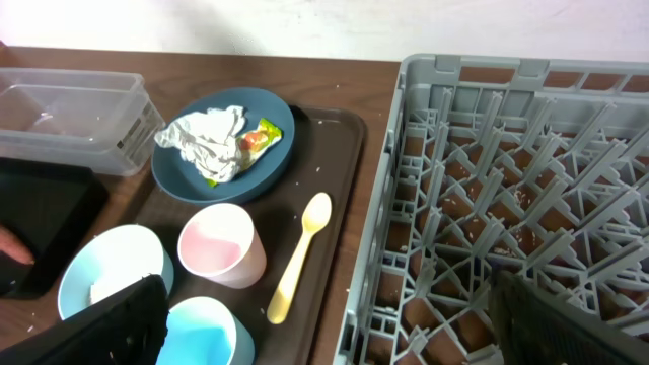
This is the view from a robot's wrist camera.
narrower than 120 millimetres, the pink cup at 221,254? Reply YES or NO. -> YES
